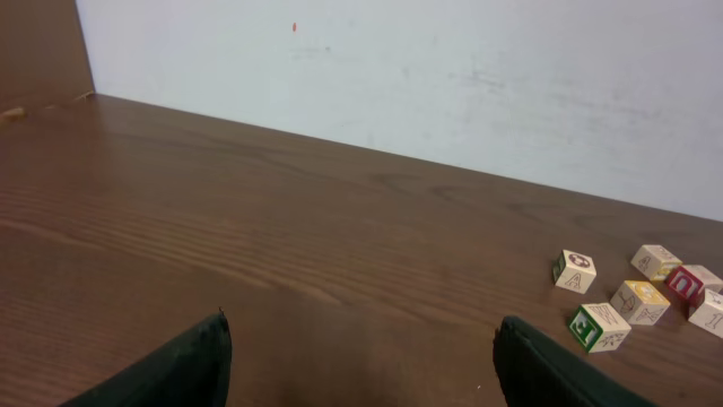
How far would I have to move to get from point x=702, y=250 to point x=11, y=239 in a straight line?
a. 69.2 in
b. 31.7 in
b
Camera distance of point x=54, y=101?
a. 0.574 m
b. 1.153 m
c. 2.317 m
a
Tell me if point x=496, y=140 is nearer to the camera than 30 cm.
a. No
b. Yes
a
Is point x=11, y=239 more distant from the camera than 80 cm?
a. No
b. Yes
a
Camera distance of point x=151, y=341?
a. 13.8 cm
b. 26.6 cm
b
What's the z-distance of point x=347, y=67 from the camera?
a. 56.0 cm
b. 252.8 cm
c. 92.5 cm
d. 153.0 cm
a
